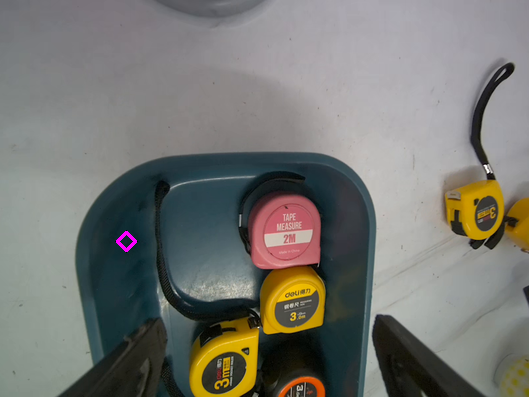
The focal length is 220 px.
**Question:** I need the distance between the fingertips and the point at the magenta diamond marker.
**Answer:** 0.095 m

